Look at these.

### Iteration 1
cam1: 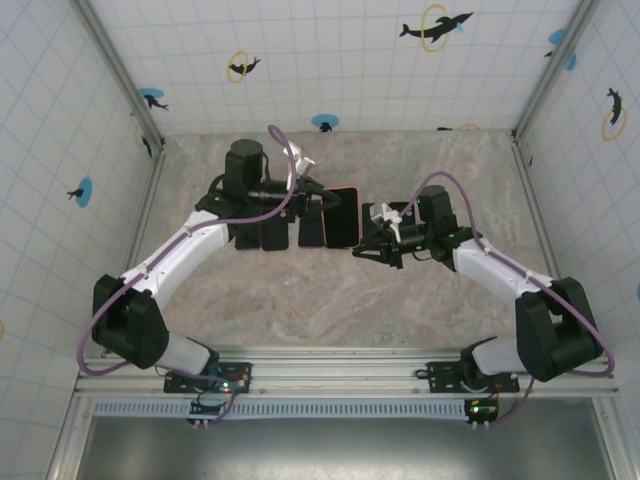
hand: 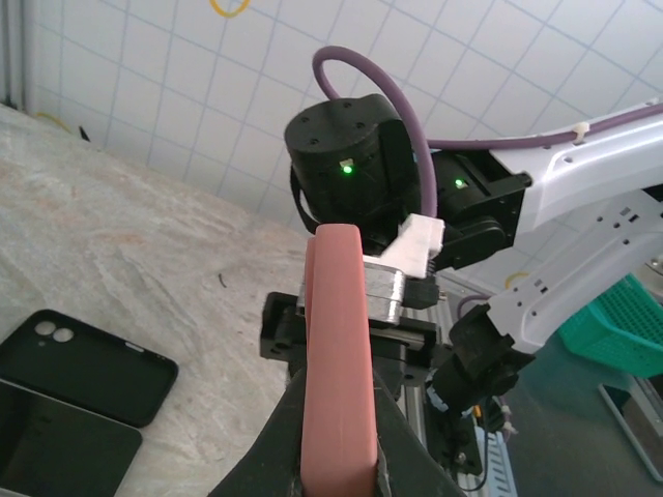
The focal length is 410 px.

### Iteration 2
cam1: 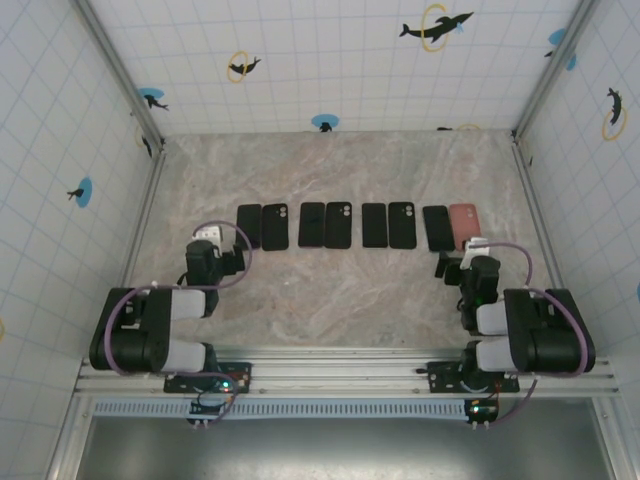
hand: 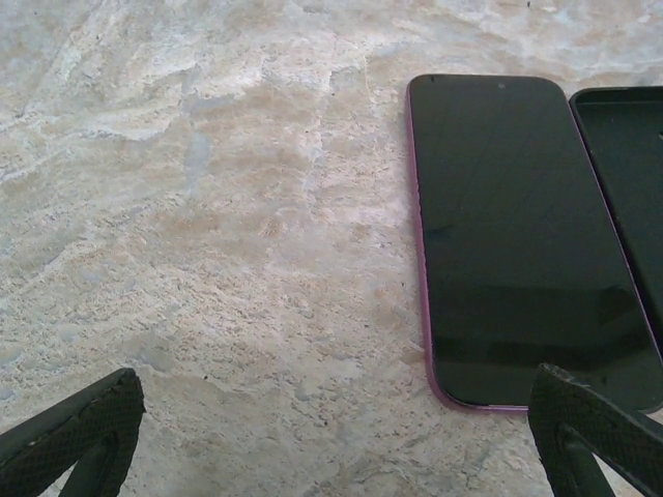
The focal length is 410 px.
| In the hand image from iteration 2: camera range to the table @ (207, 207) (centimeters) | 16 |
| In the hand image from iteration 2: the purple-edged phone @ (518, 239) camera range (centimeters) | 14 |
